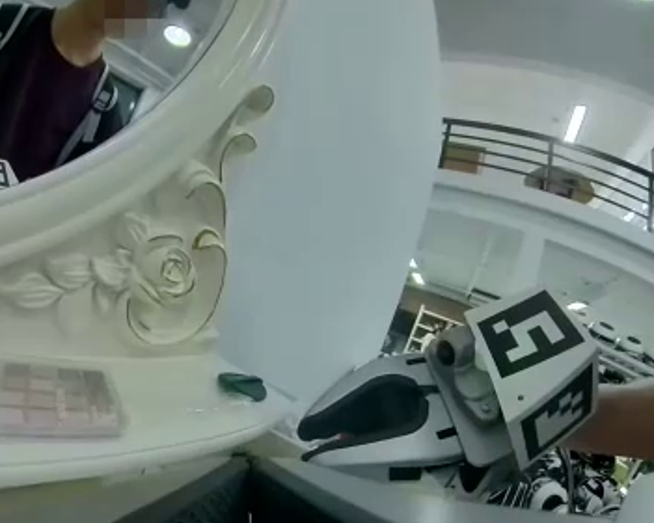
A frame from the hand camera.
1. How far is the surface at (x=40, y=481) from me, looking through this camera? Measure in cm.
6.2 cm
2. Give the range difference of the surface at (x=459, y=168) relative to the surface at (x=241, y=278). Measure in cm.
326.6 cm
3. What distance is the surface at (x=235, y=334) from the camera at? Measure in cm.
41.4 cm
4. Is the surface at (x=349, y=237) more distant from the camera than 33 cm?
yes
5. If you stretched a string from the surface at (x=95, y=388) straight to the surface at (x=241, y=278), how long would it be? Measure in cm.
27.1 cm
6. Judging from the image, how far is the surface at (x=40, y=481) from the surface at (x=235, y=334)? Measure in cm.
35.2 cm
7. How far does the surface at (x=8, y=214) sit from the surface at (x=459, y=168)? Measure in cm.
418.6 cm
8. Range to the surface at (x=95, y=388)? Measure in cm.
13.9 cm
